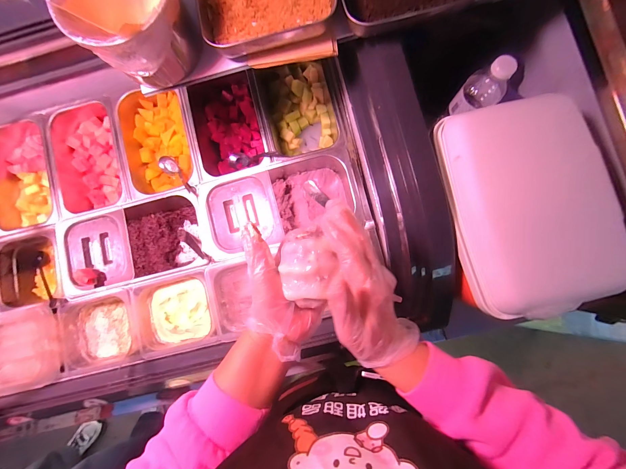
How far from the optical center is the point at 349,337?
10.36 inches

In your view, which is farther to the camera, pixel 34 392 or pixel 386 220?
pixel 34 392

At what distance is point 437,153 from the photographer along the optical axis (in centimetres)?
42.1

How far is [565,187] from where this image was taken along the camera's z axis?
0.38 metres

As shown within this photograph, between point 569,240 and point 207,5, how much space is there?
2.069 feet

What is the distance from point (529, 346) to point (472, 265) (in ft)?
4.72

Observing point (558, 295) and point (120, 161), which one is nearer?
point (558, 295)

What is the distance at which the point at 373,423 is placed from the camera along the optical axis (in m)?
0.26

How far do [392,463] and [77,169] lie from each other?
851mm

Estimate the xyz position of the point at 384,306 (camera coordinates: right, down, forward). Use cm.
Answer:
(7.3, 7.3, 27.3)

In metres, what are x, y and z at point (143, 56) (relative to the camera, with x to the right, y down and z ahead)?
(-0.222, -0.233, 0.354)

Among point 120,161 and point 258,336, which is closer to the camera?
point 258,336

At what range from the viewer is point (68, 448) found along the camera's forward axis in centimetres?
131.5

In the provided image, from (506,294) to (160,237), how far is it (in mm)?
710

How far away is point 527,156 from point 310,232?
0.33 meters

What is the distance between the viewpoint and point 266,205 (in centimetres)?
57.2

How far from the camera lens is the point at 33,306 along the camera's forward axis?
56.2cm

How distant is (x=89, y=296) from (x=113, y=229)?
150 mm

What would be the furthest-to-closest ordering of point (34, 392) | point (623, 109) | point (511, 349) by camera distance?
point (511, 349), point (34, 392), point (623, 109)

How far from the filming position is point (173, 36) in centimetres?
38.5

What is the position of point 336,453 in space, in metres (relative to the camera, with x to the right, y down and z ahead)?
(0.020, 0.186, 0.230)

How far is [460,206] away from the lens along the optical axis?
40.8 centimetres

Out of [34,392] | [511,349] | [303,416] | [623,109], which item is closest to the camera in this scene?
[303,416]
